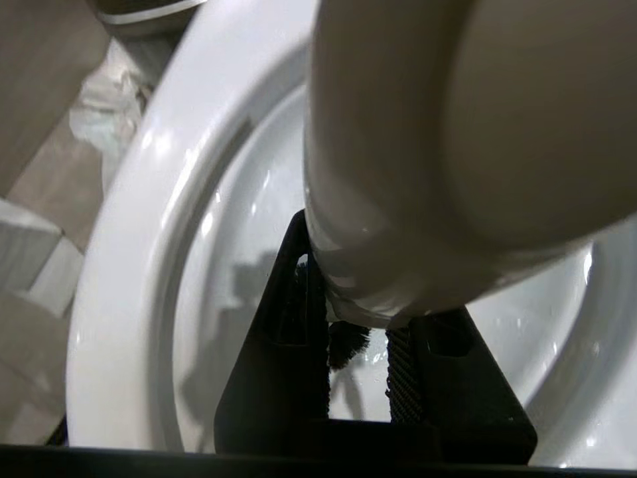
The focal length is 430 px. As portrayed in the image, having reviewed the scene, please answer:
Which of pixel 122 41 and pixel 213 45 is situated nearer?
pixel 213 45

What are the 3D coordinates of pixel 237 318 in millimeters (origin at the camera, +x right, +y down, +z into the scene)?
(-66, 64, 347)

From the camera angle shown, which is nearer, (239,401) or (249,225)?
(239,401)

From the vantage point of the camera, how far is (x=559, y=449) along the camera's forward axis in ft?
0.89

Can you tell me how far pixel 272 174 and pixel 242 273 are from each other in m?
0.08

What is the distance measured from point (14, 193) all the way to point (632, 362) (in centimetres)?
78.2

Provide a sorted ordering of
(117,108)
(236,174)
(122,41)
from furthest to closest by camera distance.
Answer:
1. (117,108)
2. (122,41)
3. (236,174)

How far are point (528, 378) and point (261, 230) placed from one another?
23.7cm

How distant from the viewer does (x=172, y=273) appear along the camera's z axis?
0.878 feet

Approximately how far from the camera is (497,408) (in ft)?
0.24

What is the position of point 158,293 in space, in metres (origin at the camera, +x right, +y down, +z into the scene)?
(-0.095, 0.032, 0.252)

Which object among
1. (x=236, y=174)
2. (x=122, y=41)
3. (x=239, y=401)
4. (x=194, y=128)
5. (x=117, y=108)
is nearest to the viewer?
(x=239, y=401)

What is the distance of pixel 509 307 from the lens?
0.36m

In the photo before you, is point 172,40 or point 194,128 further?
point 172,40

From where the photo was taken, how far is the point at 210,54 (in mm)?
248

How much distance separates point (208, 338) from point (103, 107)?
48.5 centimetres

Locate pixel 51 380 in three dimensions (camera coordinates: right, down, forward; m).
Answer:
(-0.411, 0.216, 0.648)

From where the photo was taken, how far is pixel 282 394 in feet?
0.24

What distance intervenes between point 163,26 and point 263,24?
18.2 centimetres

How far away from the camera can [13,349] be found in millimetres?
648

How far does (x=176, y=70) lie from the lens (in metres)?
0.25

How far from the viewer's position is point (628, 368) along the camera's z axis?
0.875 ft

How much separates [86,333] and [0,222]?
395 mm
